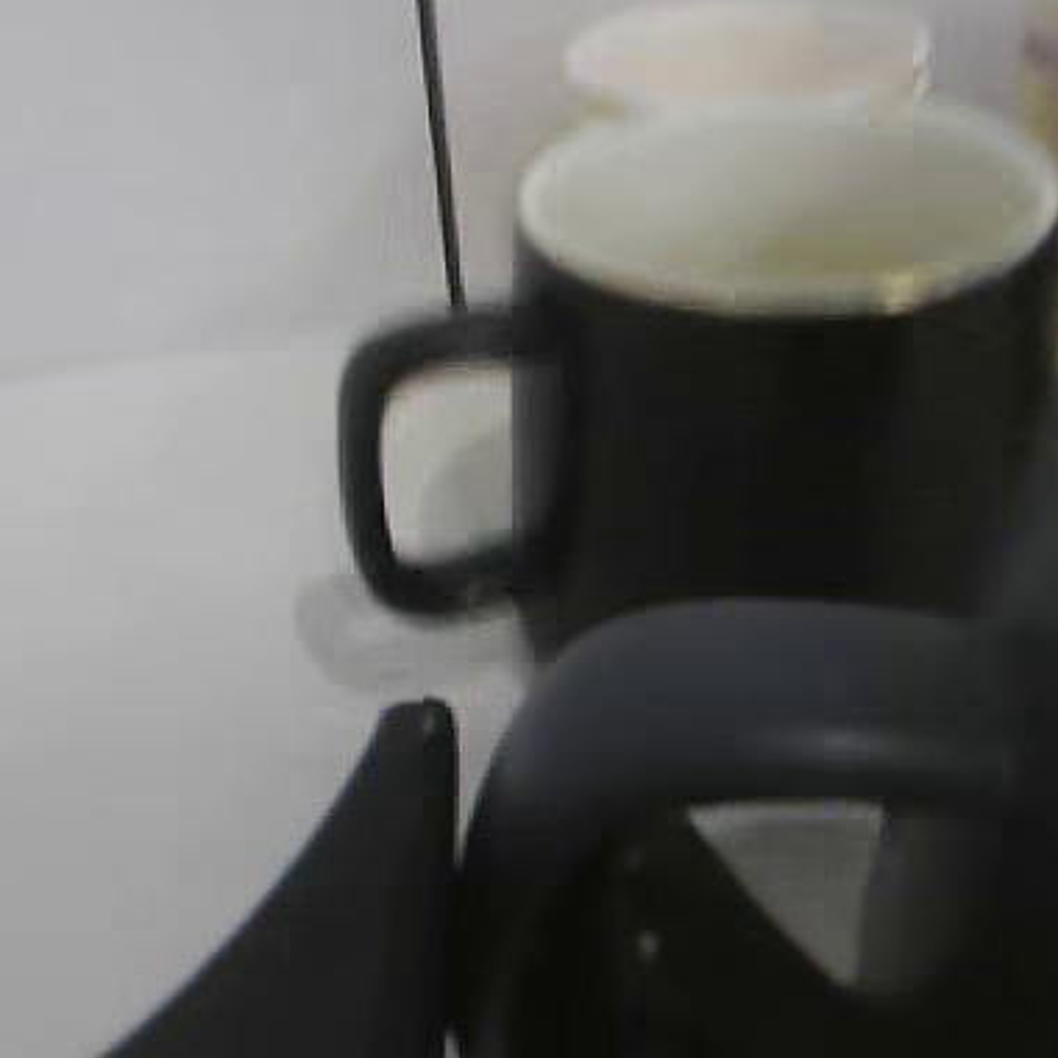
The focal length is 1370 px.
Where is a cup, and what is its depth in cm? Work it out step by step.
Pixel: (775, 338)
Opposite edges: (342, 415), (1053, 333)
Span in the image = √((1053 − 342)² + (415 − 333)²) = 716 px
Real span ≈ 10.2 cm
Depth = focal length × real span / span in the image = 1370 × 10.2 / 716 = 19.5 cm
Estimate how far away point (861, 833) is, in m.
0.209
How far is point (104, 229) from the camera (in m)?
0.347
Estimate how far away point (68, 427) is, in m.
0.334
